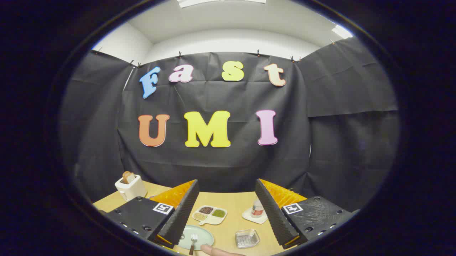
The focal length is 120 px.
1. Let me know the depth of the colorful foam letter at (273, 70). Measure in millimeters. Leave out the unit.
883
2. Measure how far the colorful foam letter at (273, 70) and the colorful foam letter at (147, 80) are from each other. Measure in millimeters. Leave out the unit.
1211
